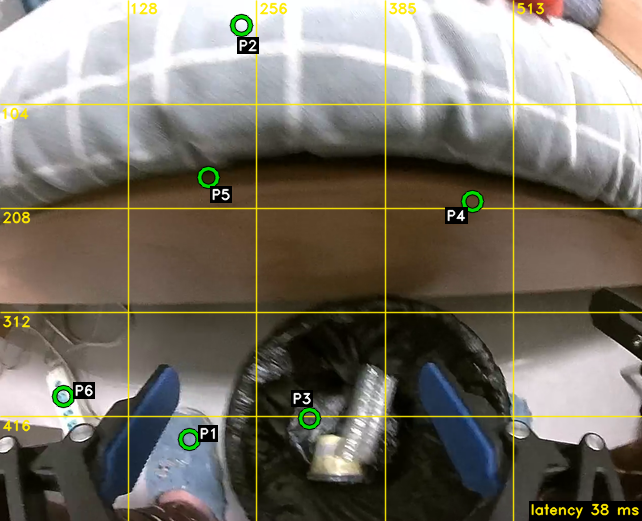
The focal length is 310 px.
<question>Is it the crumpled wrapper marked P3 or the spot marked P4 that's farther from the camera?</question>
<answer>The crumpled wrapper marked P3.</answer>
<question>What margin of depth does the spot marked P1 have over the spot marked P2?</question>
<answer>Roughly 0.314 m.</answer>
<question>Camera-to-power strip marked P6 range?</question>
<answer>Roughly 0.413 m.</answer>
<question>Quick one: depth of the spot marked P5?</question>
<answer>Roughly 0.159 m.</answer>
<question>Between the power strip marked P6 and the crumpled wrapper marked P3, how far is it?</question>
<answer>Roughly 0.484 m.</answer>
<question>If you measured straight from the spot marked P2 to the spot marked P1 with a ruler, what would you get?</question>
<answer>Roughly 0.515 m.</answer>
